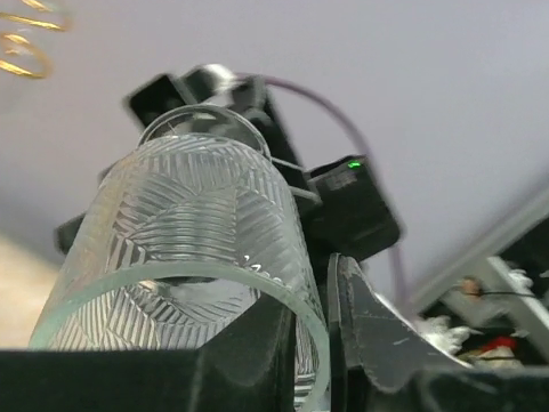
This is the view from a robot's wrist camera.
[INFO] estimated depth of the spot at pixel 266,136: 298 millimeters
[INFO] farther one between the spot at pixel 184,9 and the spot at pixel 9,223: The spot at pixel 9,223
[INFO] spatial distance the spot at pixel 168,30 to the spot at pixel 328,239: 397 millimeters
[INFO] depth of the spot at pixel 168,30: 625 millimeters
